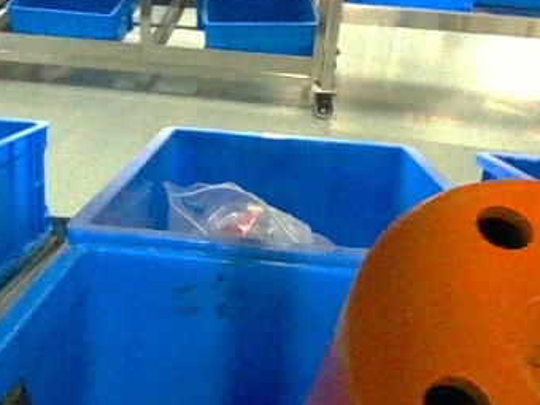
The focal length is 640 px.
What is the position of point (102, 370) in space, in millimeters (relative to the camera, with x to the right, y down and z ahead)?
(-126, 126, 460)

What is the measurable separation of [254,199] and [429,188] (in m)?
0.208

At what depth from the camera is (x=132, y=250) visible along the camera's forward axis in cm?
44.7

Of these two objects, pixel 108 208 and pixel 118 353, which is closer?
pixel 118 353

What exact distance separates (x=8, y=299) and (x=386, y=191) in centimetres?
53.4

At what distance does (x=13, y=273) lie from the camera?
0.798 metres

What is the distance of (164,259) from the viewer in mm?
444

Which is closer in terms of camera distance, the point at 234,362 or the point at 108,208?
the point at 234,362

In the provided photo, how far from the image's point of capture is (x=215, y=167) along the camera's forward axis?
92.5cm

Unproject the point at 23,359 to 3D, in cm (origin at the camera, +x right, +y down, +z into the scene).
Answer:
(-13.4, 8.5, 32.8)

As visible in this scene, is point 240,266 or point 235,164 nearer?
point 240,266

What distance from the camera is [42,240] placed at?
891mm

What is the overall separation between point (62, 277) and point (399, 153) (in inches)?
24.65

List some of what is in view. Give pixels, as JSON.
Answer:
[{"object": "clear plastic bag", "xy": [237, 219]}]

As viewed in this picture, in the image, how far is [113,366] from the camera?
18.16 inches

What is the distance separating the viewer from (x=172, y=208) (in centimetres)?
70.3

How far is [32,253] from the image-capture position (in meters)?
0.857

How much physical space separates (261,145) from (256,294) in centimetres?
48.8
